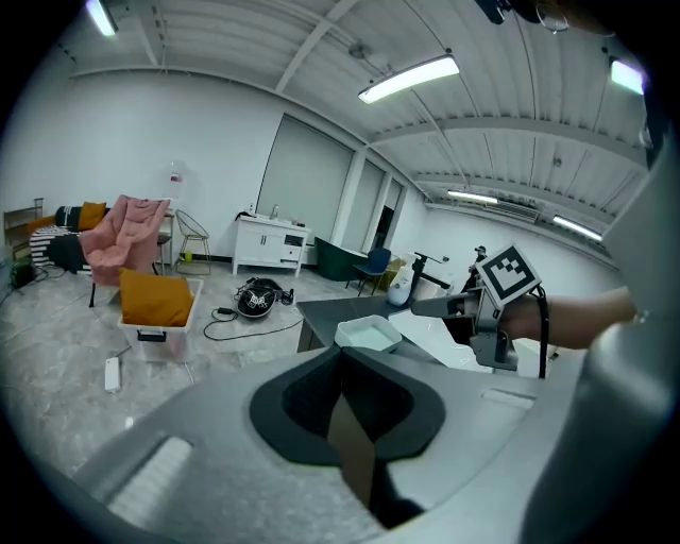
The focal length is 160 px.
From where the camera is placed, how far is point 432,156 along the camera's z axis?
8.609 ft

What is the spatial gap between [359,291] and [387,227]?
2611mm

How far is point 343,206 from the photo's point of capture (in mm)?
3129

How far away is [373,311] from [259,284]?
172.9 centimetres

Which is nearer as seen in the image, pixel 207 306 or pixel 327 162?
pixel 207 306

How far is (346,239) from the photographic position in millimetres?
3645

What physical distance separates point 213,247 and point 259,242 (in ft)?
2.713

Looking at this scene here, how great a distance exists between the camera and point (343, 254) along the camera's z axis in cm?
265.2

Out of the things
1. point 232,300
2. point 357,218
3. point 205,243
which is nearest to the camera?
point 232,300

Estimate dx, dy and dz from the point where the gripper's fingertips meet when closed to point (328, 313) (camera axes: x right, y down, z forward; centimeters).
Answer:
(-3.4, 4.4, 23.8)

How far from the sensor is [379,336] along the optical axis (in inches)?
11.83

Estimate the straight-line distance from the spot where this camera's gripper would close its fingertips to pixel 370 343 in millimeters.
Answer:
183

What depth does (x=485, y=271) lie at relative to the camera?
164 millimetres

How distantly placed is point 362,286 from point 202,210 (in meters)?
2.751

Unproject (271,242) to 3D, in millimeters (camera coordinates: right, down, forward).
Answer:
(-961, -384, 2101)

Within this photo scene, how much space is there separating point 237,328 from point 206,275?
3.554ft

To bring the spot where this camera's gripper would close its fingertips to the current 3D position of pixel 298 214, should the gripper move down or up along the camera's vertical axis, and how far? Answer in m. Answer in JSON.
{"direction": "up", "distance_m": 1.077}

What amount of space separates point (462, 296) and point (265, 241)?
7.369 ft

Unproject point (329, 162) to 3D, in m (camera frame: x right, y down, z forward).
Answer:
(-0.206, -2.101, 2.739)

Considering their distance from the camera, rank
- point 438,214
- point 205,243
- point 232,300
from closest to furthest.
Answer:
point 232,300 < point 205,243 < point 438,214

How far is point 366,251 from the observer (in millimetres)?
4031

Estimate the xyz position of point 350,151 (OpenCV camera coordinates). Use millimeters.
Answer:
(199, -2497, 2887)

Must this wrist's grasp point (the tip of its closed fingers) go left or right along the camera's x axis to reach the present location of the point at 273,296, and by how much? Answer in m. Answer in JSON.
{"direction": "left", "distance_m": 0.672}

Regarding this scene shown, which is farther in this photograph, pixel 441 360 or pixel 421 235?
pixel 421 235

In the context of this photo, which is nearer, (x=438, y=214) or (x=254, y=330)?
(x=254, y=330)

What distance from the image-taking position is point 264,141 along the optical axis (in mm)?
1901

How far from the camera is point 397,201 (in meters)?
4.290
